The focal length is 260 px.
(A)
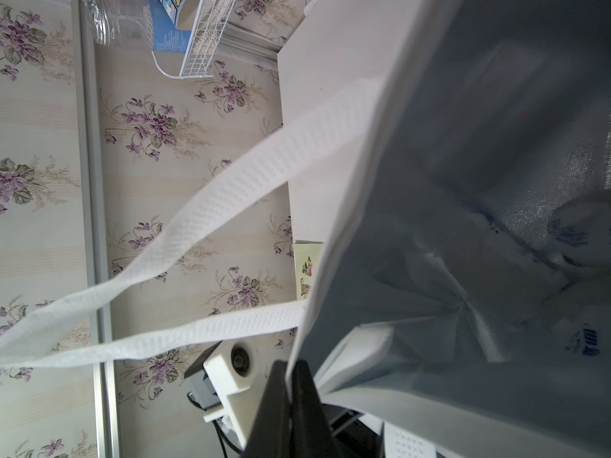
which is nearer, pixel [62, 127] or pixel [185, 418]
Pixel [62, 127].
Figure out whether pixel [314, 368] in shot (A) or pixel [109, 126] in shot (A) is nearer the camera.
Pixel [314, 368] in shot (A).
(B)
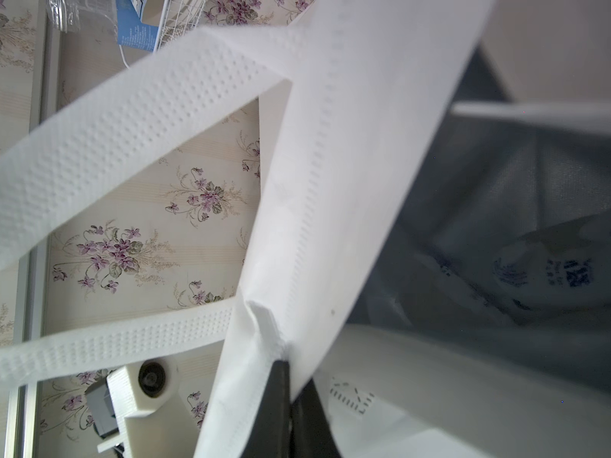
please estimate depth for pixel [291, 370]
~8.9 centimetres.
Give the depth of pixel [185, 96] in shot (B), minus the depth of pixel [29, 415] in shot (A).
-29.1 centimetres.
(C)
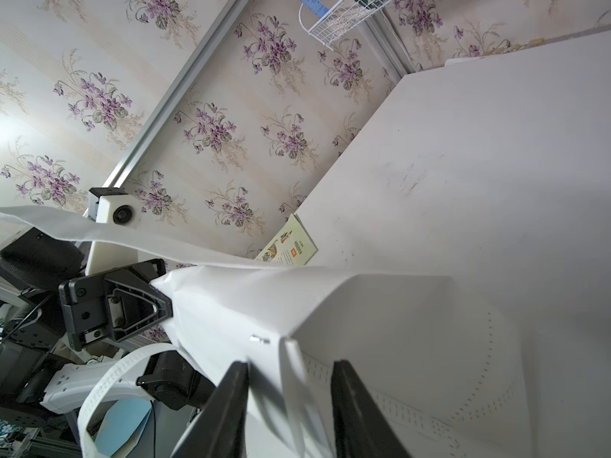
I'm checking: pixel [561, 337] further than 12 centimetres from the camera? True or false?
True.
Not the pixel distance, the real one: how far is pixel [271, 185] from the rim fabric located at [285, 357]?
~65.4 centimetres.
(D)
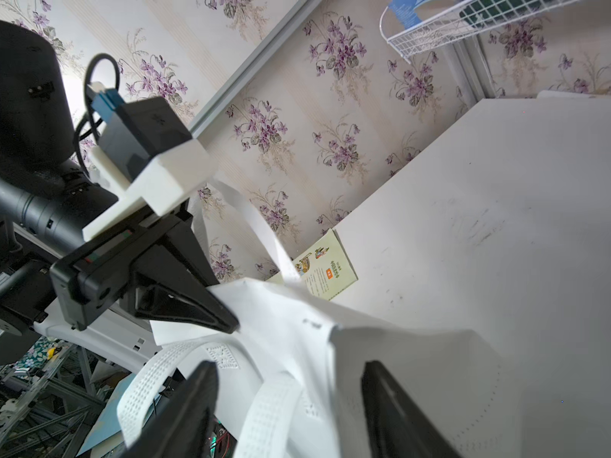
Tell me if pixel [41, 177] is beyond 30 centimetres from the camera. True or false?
False.
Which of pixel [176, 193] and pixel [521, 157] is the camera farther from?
Pixel [521, 157].
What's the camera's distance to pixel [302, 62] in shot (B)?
~7.1 centimetres.
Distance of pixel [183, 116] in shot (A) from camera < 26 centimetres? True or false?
False.
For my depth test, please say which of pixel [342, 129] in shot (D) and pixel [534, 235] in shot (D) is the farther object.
Pixel [342, 129] in shot (D).
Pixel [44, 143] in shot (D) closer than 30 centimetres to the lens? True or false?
True.
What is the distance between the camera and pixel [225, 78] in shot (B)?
~7.8 centimetres.
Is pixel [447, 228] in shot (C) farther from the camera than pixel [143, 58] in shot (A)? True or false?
False.
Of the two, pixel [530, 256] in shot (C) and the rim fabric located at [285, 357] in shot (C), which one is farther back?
Pixel [530, 256] in shot (C).
